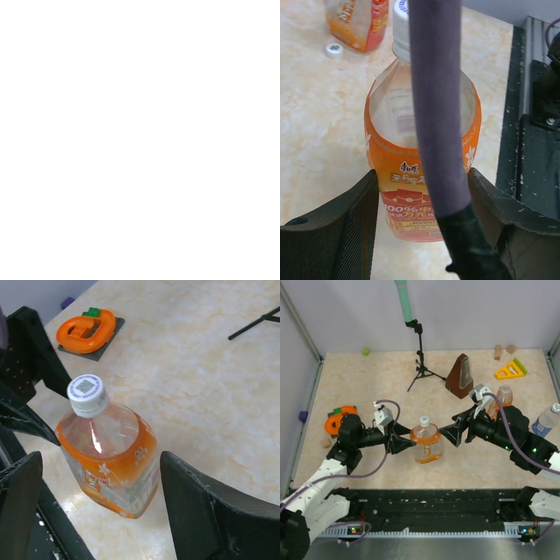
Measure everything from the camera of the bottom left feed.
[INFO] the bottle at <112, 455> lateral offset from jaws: right: 0.8 centimetres
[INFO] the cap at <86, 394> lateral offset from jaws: left: 1.3 centimetres
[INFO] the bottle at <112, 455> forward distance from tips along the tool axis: 3.8 centimetres
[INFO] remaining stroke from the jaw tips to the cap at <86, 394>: 5.9 centimetres
